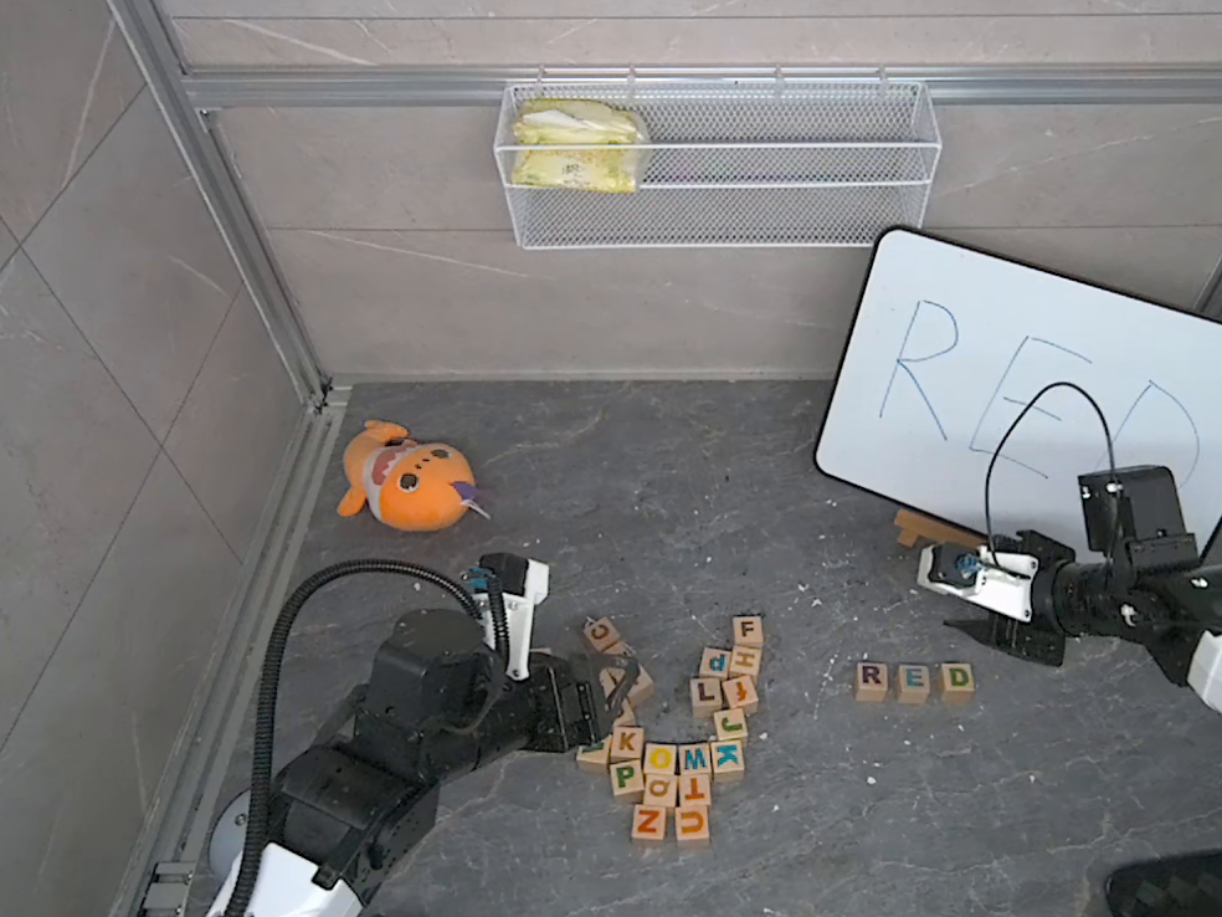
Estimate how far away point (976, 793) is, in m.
0.883
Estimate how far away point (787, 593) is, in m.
1.028
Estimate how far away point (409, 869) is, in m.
0.839
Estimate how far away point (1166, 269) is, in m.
1.134
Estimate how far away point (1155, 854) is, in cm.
84.6
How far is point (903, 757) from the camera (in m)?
0.904
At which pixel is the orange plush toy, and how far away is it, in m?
(402, 481), 1.014 m
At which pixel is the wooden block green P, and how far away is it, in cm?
(627, 778), 86.2 cm
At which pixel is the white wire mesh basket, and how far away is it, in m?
(570, 183), 0.881 m
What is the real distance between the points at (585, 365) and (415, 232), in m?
0.293
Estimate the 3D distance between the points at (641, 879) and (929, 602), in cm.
42.7
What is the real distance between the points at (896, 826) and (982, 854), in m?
0.082
